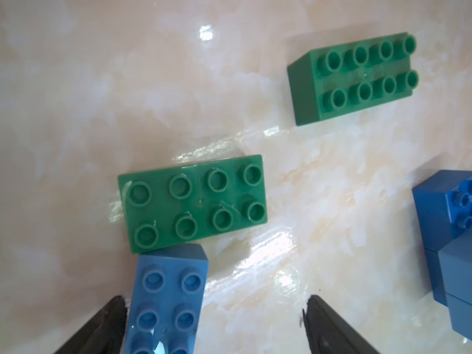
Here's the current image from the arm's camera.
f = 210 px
> If the picture were gradually cropped from its right side, which of the green lego brick @ x=346, y=78 or the blue brick @ x=172, y=268 would survive longer?
the blue brick
> If a divider were set up midway between the blue brick @ x=172, y=268 and the green lego brick @ x=346, y=78, which compartment would the green lego brick @ x=346, y=78 end up in, from the camera's view: left or right?
right
> Suppose the image is mirrored top-to-bottom; is the green lego brick @ x=346, y=78 then positioned higher in it than the blue brick @ x=172, y=268?
no
> If objects in the photo were listed from top to bottom, which of the blue brick @ x=172, y=268 or the green lego brick @ x=346, y=78 would come earlier?
the green lego brick
